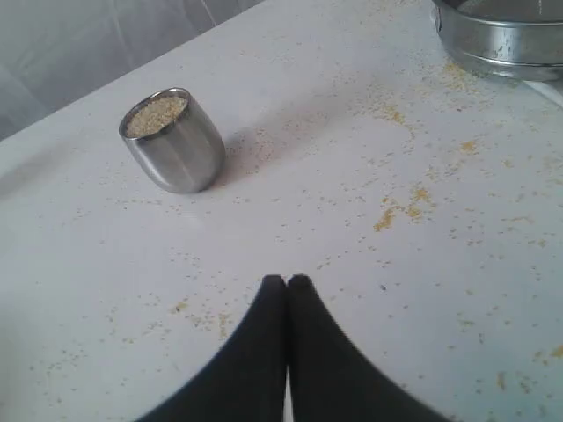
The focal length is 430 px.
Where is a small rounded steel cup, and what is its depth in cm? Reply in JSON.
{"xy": [171, 145], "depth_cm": 34.4}
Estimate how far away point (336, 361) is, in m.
0.07
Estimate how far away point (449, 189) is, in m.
0.29
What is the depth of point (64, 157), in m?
0.55
